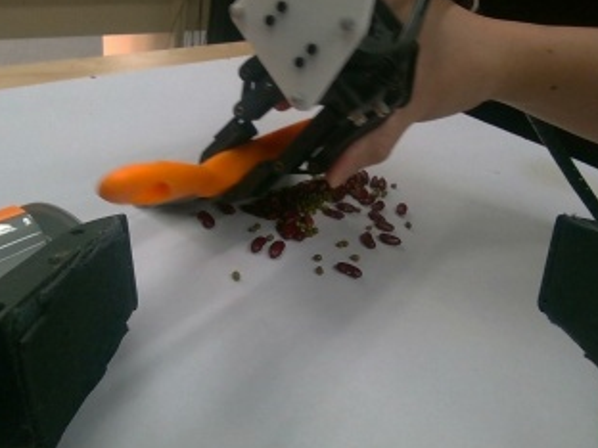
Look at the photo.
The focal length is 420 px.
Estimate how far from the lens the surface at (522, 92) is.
around 10.3 inches
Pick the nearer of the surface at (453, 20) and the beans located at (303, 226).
the surface at (453, 20)
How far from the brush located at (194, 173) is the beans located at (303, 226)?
around 3.8 inches
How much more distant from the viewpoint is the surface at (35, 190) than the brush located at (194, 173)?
around 1.5 inches
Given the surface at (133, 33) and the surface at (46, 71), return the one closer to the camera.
the surface at (46, 71)
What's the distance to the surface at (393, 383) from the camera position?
around 8.3 inches
